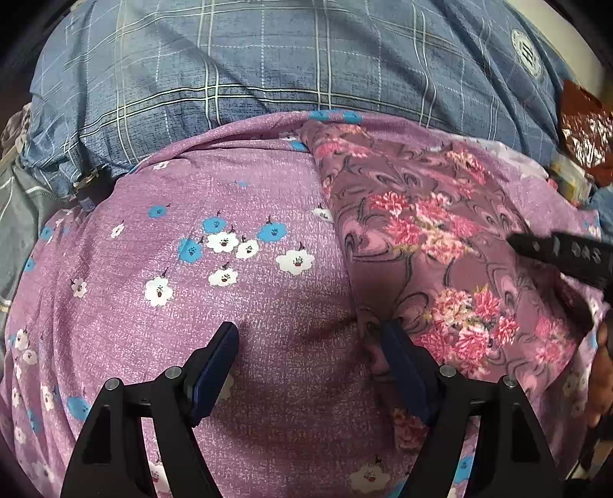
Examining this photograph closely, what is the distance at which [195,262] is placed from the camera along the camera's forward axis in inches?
6.78

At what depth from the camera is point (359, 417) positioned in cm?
10.8

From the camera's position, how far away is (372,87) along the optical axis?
0.262m

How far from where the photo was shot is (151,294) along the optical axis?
15.2 centimetres

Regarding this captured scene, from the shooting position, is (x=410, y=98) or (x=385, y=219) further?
(x=410, y=98)

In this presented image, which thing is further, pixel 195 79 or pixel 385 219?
pixel 195 79

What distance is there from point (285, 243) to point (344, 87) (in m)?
0.245

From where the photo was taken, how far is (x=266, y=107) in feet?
0.882

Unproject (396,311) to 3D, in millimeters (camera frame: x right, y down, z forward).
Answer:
(49, 29, 123)

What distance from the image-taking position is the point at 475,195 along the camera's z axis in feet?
0.581

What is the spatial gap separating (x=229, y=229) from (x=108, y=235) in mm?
150

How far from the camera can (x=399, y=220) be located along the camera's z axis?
0.500ft

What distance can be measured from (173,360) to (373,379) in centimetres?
12.4

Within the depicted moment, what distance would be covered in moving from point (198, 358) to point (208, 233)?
0.136 m

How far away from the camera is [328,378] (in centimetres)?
12.3

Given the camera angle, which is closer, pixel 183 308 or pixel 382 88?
pixel 183 308

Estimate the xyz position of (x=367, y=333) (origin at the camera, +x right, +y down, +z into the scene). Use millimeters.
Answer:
(35, 44, 131)

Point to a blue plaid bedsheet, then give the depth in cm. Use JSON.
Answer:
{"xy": [306, 76], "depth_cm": 24.9}
